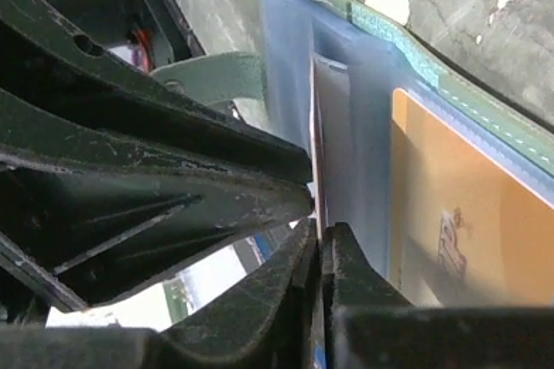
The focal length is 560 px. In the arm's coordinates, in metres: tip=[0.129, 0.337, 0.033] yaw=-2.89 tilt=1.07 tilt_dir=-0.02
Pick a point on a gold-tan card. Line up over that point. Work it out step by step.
Gold-tan card: pixel (478, 239)
Spot straight below the gripper: (381, 206)
Offset right in the picture ~ 0.038 m
Offset up in the picture ~ 0.020 m (as if seen from straight overhead; perspective puts the point's pixel below the landing spot)
Picture right, in the arm's axes = (cos(yaw), sin(yaw)) = (cos(-2.89), sin(-2.89)) = (-0.969, -0.249)
Picture up, in the arm's axes = (-sin(yaw), cos(yaw)) = (0.249, -0.969)
Move = offset right * picture right + offset up * picture up = 0.038 * (-0.969, -0.249) + 0.020 * (0.249, -0.969) = (-0.032, -0.029) m
New position = tip + move = (0.129, 0.337) + (-0.032, -0.029) = (0.097, 0.308) m
Distance to move = sqrt((-0.032)**2 + (-0.029)**2) = 0.043 m
Lined up before the move (within 0.02 m)? 0.043 >= 0.02, so no
